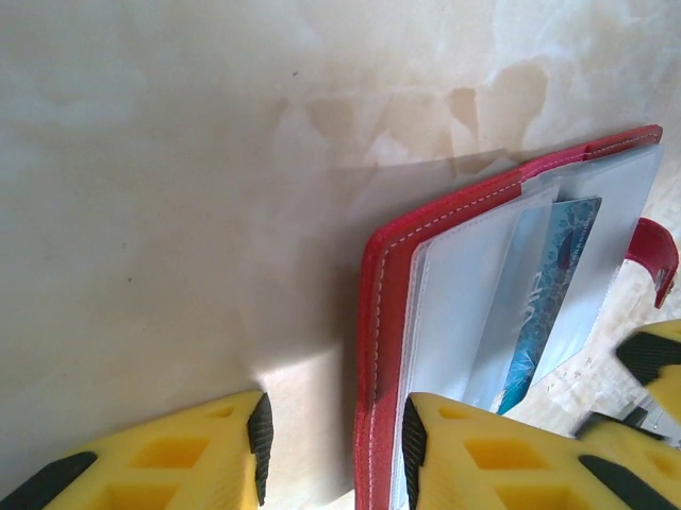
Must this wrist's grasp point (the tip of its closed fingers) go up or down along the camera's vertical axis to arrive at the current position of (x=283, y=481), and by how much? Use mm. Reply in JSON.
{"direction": "down", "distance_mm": 25}

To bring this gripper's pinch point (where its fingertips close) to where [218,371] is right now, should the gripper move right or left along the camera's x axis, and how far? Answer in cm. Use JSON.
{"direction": "left", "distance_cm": 2.3}

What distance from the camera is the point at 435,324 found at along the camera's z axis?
0.330 ft

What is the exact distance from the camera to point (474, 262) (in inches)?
3.97

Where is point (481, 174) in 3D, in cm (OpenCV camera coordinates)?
(3.9, -2.2, 10.9)

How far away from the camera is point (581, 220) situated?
0.430 ft

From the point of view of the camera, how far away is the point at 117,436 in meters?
0.07

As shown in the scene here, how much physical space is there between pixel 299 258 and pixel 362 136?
2.7 centimetres

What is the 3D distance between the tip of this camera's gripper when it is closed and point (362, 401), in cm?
1.0

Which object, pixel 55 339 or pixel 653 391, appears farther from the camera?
pixel 653 391

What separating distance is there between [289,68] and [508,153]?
7.1 centimetres

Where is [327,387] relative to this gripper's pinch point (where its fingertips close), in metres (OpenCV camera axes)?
(-0.002, -0.002, 0.011)

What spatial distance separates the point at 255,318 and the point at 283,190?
0.085ft

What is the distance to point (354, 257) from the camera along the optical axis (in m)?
0.09

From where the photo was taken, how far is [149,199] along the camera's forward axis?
0.06 meters

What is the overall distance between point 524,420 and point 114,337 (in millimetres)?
218

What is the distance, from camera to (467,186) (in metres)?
0.11

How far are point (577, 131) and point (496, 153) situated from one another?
0.140ft

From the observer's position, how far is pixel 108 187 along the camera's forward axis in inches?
2.26

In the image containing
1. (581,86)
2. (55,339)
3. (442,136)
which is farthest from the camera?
(581,86)

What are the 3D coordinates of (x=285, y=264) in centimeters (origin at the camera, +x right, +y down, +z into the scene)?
(-0.9, 0.1, 8.2)

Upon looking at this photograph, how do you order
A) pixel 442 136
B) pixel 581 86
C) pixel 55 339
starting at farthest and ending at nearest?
pixel 581 86, pixel 442 136, pixel 55 339

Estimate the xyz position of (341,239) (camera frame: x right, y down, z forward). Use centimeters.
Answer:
(0.2, -0.4, 8.8)

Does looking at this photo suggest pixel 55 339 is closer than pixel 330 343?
Yes

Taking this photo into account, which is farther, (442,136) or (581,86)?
(581,86)

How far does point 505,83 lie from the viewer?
100 millimetres

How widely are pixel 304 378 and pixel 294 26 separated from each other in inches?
2.87
